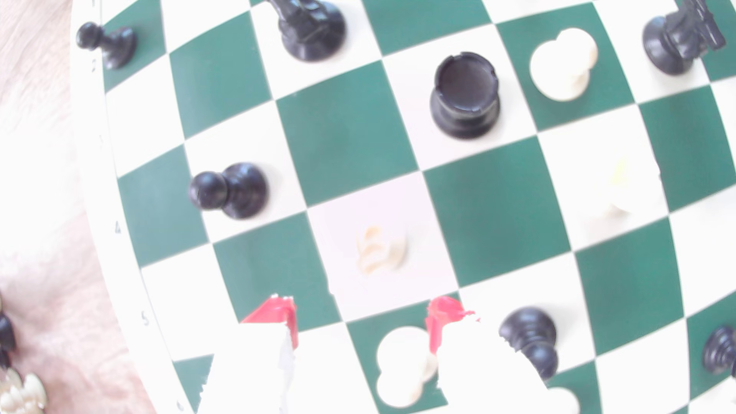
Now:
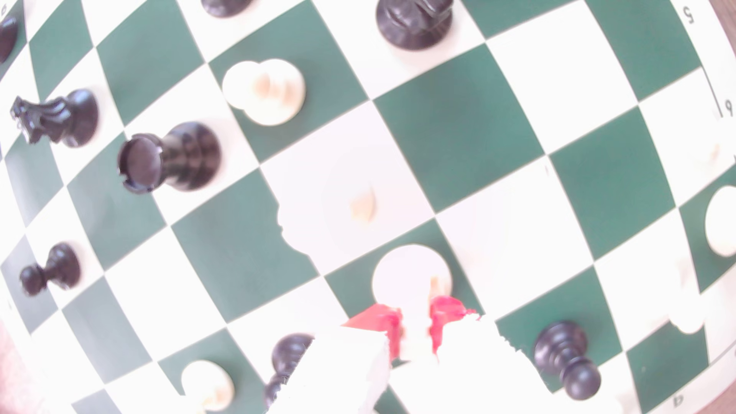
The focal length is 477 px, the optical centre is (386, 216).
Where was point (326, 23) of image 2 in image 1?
[604, 28]
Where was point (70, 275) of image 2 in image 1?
[253, 202]
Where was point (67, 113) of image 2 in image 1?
[322, 16]
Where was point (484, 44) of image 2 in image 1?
[709, 85]
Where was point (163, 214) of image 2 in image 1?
[416, 156]
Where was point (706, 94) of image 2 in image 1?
out of view
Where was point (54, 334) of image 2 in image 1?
[183, 272]
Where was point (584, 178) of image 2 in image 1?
out of view
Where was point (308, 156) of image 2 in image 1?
[582, 137]
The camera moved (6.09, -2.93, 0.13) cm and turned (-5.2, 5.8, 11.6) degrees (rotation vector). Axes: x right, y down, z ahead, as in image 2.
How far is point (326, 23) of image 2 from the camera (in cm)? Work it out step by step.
Match in image 1: (604, 28)
Lens distortion: too large to triangulate
Depth by eye: about 12.6 cm
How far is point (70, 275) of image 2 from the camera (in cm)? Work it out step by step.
Match in image 1: (253, 202)
Lens distortion: too large to triangulate
Depth by eye: about 13.7 cm
